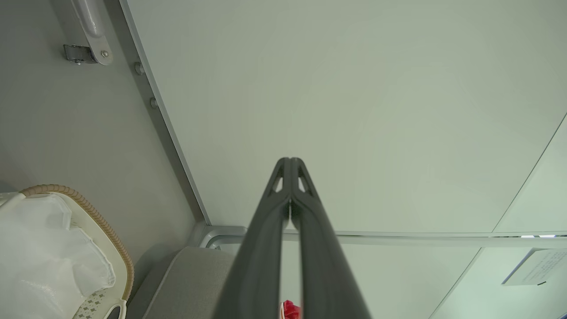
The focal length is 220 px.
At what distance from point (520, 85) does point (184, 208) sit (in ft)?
3.690

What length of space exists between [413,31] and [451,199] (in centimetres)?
54.7

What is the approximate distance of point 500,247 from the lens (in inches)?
28.92

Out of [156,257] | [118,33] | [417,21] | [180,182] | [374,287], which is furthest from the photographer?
[374,287]

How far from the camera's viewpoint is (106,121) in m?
0.539

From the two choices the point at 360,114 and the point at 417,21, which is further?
the point at 360,114

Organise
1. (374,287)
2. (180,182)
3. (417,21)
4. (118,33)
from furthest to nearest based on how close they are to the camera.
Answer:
(374,287)
(180,182)
(118,33)
(417,21)

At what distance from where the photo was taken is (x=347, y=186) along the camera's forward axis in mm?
733

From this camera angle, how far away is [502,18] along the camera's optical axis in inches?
16.55

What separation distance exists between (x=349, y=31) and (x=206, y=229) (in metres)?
0.923

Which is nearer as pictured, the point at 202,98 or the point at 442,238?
the point at 202,98

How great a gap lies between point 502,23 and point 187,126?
32.53 inches

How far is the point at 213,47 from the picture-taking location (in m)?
0.541

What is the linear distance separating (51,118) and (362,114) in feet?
2.329

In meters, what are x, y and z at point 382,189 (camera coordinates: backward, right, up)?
(-0.715, 0.319, -0.131)

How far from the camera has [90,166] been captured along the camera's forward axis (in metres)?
0.490

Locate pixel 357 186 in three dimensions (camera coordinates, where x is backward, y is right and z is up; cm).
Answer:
(-72.5, 23.9, -12.0)

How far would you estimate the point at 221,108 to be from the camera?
633mm

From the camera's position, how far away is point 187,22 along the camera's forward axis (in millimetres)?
515

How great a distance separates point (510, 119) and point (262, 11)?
677mm

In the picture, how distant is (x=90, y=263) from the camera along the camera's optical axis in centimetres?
39.8

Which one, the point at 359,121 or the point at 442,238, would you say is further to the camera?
the point at 442,238

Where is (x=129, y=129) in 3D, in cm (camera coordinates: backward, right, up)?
(-61.0, -45.7, 6.2)
